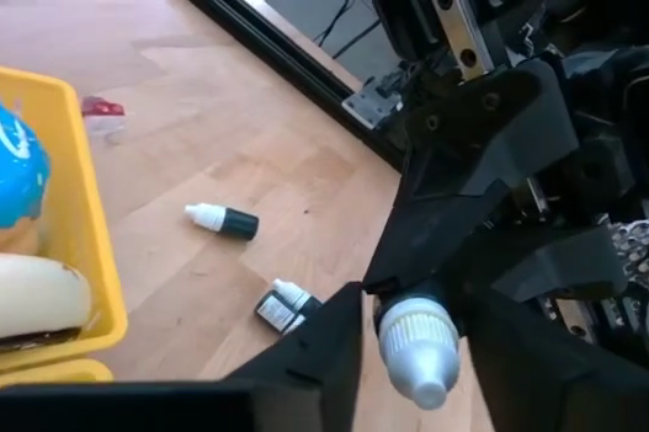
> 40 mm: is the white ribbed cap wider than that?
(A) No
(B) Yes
(A) No
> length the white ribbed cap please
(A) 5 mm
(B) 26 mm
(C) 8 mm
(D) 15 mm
(B) 26 mm
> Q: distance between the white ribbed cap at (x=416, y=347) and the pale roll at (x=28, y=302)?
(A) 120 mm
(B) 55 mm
(A) 120 mm
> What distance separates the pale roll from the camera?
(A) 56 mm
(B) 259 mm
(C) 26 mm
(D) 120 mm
(D) 120 mm
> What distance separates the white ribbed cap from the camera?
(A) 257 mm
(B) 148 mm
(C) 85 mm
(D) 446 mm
(C) 85 mm
